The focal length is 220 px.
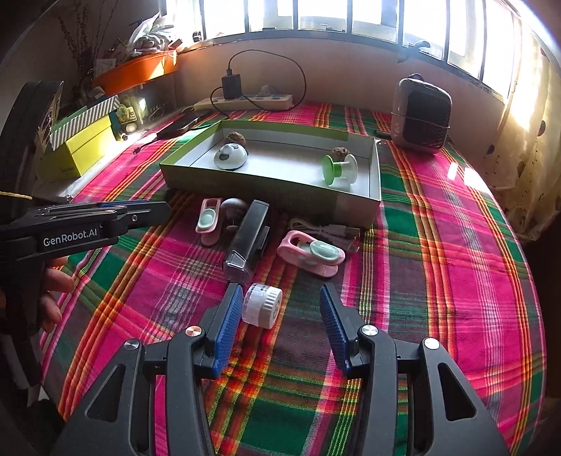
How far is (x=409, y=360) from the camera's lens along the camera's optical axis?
0.06 meters

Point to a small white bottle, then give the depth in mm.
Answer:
[262, 305], 120 mm

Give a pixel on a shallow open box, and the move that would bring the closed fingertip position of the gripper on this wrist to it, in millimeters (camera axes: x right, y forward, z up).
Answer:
(280, 189), offset (0, 60, 77)

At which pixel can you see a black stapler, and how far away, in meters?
(247, 239), 0.154 meters

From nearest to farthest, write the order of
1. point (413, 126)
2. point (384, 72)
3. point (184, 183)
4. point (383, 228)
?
1. point (383, 228)
2. point (184, 183)
3. point (413, 126)
4. point (384, 72)

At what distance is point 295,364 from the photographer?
0.386ft

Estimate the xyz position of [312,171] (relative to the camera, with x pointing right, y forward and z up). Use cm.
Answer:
(4.1, 25.3, 7.7)

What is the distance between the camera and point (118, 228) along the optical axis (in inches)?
3.82

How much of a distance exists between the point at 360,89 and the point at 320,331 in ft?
1.93

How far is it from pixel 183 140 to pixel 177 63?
0.41 metres

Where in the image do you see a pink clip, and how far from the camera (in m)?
[208,220], 0.174 m

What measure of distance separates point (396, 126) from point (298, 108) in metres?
0.25

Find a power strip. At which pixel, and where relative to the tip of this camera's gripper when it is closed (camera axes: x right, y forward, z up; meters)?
[245,100], offset (-0.083, 0.319, 0.366)

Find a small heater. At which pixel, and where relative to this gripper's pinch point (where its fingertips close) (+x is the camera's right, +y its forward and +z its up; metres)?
(420, 116), offset (0.236, 0.132, 0.235)

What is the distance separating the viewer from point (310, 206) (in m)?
0.19

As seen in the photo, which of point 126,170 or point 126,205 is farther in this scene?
point 126,170

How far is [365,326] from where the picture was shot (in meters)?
0.08

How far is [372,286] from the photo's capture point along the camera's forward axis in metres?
0.15

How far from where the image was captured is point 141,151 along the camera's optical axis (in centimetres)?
34.4

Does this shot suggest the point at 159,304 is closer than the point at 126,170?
Yes

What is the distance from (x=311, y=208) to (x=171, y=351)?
16.2cm

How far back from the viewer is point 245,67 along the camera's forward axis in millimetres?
474

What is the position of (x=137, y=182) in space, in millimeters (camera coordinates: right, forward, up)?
(-210, 265, 79)
